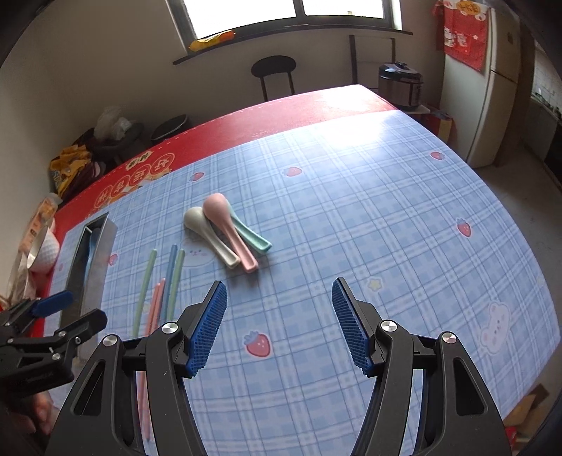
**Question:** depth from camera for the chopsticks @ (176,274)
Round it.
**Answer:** It's roughly 26 cm from the lens.

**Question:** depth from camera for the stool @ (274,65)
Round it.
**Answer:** It's roughly 90 cm from the lens.

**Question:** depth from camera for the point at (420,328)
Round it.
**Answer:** It's roughly 17 cm from the lens.

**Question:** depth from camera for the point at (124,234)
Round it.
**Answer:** It's roughly 34 cm from the lens.

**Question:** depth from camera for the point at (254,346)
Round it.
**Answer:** It's roughly 20 cm from the lens.

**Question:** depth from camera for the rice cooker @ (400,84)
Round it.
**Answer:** It's roughly 81 cm from the lens.

